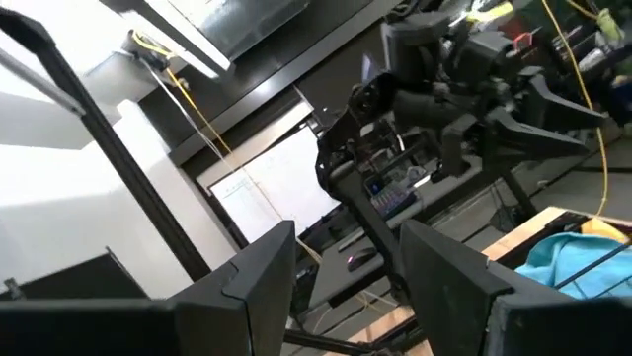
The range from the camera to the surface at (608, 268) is 0.5 m.
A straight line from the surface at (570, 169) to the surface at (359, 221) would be 3.3 m long.
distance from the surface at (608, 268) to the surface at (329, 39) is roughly 4.0 m
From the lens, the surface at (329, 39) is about 4.0 m away.
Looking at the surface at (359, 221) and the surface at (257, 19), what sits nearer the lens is the surface at (359, 221).
